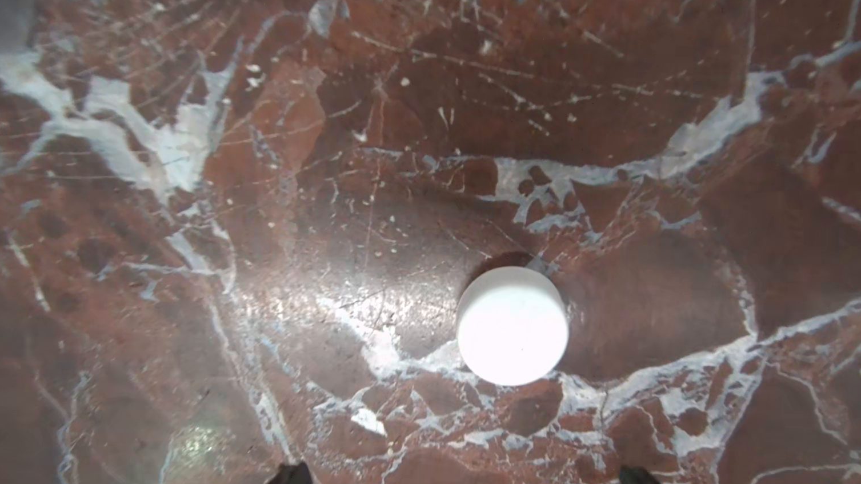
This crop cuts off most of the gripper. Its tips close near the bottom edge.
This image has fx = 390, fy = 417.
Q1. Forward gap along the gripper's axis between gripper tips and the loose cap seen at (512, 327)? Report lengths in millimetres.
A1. 48

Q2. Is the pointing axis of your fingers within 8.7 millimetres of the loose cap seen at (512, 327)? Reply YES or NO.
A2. NO

